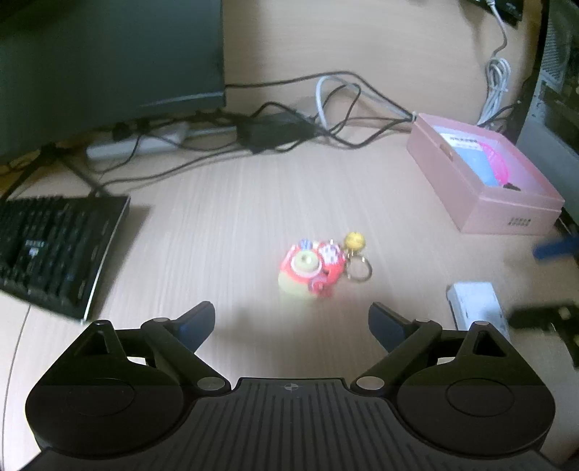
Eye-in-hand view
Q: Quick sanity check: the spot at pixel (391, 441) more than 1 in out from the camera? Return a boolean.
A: true
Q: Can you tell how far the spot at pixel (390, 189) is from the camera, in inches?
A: 12.9
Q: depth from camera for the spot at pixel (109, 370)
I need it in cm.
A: 5.8
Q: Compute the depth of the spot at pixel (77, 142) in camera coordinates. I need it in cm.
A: 37.9
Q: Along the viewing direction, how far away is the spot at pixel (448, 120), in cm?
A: 36.3
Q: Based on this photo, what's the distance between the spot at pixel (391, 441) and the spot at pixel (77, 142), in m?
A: 0.595
